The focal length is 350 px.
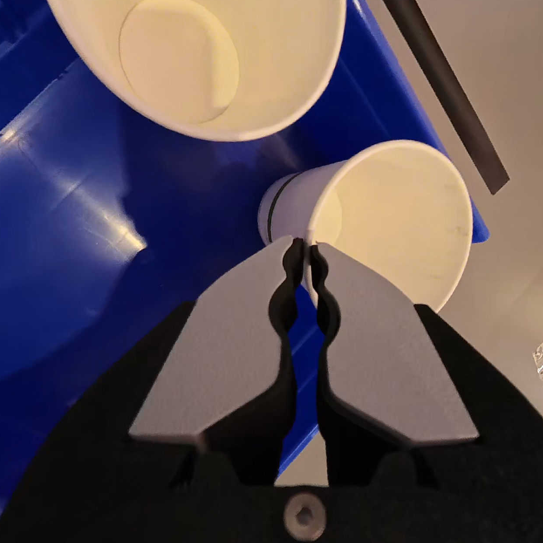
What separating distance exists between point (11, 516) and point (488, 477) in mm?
73

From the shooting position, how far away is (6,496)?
0.20 m

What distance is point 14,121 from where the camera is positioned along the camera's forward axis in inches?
7.64

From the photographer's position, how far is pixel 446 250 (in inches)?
6.42

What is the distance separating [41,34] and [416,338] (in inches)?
7.25

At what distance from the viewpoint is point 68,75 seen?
0.638 ft

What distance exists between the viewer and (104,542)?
48 mm

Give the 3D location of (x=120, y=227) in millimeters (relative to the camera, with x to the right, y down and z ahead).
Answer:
(-88, -26, 222)

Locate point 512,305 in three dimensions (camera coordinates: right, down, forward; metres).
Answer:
(0.299, 0.043, 0.400)

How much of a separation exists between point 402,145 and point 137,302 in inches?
7.26

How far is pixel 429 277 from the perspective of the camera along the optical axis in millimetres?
167

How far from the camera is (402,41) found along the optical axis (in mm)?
242

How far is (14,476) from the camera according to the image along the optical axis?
8.31 inches

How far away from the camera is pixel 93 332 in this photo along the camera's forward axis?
235mm

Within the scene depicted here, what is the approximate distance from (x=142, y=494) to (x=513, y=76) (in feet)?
1.23

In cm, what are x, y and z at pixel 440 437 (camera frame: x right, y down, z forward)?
(3.1, 3.0, 6.0)
